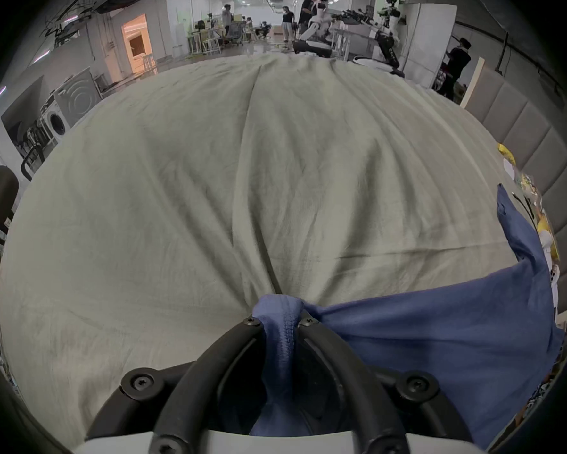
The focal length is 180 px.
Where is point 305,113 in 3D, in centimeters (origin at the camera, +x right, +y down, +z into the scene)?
(2.6, -13.4, 18.7)

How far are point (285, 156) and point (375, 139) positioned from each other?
108 millimetres

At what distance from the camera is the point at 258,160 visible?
0.143 metres

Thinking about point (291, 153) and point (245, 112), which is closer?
point (291, 153)

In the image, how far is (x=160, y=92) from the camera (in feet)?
0.859

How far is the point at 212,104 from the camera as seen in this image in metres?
0.200

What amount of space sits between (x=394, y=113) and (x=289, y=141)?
8.53 inches

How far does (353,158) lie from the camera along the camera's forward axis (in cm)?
14.9

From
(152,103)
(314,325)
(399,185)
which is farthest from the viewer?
(152,103)

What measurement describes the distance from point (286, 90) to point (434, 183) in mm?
235

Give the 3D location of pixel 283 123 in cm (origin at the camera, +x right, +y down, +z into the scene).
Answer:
(0.1, -10.8, 17.1)

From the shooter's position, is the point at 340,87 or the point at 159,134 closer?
the point at 159,134

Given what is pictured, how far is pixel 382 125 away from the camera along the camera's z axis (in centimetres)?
19.3

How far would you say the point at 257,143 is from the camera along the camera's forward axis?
0.499 ft

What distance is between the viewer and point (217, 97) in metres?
0.213

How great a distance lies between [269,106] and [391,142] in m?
0.151

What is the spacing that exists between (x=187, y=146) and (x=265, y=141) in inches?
3.06

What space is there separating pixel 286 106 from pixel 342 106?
0.259 feet

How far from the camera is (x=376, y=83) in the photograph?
12.51 inches

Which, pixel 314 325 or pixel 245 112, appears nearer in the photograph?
pixel 314 325

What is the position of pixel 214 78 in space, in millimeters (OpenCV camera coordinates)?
(-139, -306, 276)

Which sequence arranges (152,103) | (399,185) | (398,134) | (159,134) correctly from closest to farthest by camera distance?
1. (399,185)
2. (159,134)
3. (398,134)
4. (152,103)

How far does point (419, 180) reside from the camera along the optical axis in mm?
147
